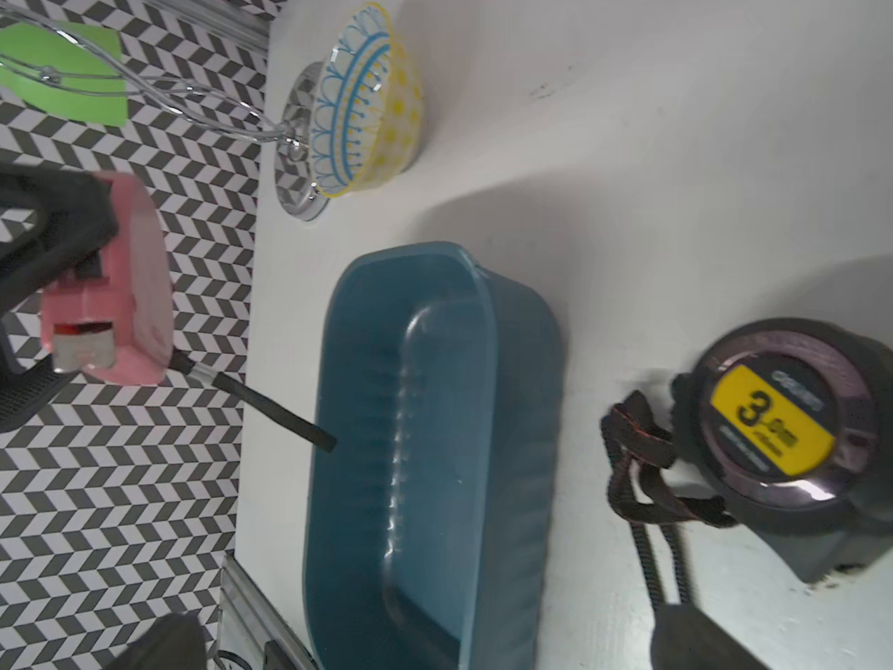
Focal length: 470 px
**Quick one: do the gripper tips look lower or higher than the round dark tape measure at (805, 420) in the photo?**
The gripper tips are lower in the photo.

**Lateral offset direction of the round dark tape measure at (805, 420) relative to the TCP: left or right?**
For the round dark tape measure at (805, 420), it's right.

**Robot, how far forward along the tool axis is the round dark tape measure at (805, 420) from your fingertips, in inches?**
Around 1.8 inches forward.

